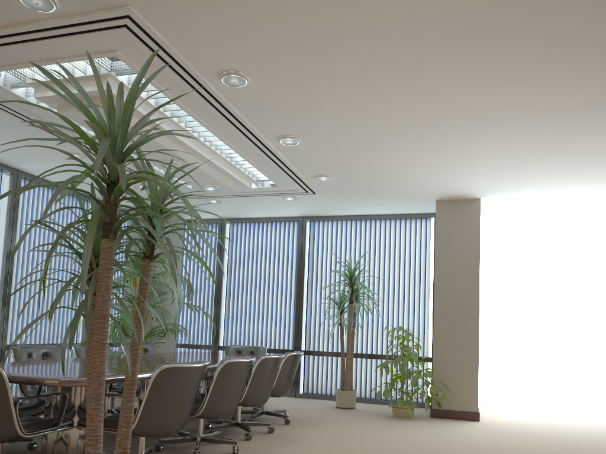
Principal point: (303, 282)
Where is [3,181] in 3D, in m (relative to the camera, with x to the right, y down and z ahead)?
(-3.86, -1.31, 6.73)

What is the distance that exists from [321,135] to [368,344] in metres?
4.23

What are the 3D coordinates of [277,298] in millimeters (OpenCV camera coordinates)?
(-446, 274, 9047)

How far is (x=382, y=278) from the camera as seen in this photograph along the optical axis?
8.48 m

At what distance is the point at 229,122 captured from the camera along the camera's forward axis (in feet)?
16.0

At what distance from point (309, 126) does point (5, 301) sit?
4516mm

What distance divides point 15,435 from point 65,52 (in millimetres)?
2672

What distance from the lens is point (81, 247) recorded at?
1.85 m

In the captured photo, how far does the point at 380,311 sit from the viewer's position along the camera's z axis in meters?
8.46

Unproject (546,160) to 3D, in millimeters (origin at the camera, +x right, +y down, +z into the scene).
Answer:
(2607, -1307, 5586)

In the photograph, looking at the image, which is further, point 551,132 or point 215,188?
point 215,188

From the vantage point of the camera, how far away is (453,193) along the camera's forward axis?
705cm

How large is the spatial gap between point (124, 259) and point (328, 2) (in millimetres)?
7039

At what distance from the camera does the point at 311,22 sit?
3245 millimetres

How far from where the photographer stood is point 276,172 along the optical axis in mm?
6437

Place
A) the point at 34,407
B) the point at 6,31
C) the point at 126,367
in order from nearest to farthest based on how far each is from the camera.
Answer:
the point at 126,367
the point at 6,31
the point at 34,407

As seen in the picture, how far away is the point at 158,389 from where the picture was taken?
3657 millimetres

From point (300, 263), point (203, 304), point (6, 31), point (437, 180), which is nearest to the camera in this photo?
point (6, 31)

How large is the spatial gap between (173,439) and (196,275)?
5.20 meters

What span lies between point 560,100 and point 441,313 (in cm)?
362

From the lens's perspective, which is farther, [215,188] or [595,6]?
[215,188]

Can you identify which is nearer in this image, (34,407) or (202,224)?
(34,407)

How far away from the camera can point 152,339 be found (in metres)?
8.07
